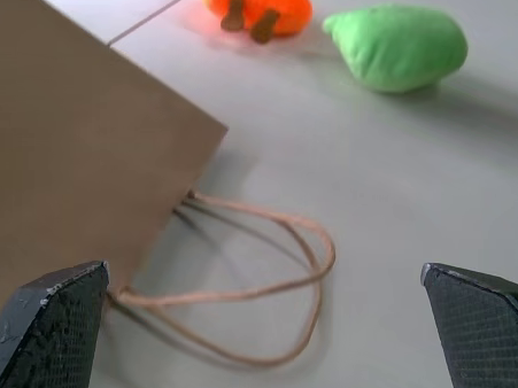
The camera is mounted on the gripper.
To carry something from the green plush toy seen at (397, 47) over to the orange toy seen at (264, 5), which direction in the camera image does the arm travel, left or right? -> left
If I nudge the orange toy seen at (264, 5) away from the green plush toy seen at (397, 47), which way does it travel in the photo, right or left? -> left
